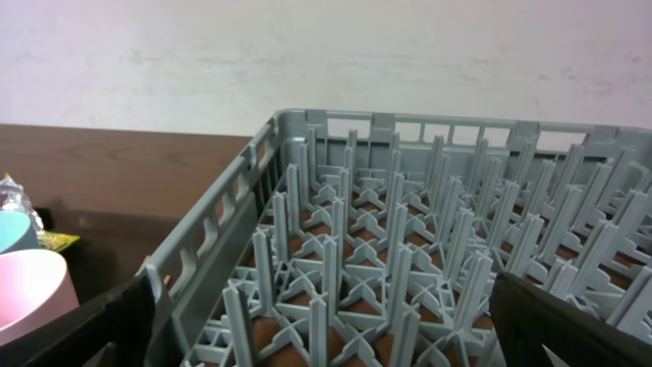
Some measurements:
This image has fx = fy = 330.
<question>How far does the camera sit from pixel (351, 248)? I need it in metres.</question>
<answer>It's roughly 0.353 m from the lens.</answer>
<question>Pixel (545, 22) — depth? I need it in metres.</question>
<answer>It's roughly 0.490 m from the lens.</answer>
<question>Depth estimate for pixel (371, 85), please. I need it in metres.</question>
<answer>Around 0.567 m.</answer>
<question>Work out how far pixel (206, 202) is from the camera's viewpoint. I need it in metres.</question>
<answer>Maybe 0.267 m.</answer>
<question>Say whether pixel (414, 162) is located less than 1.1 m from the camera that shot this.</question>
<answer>yep</answer>
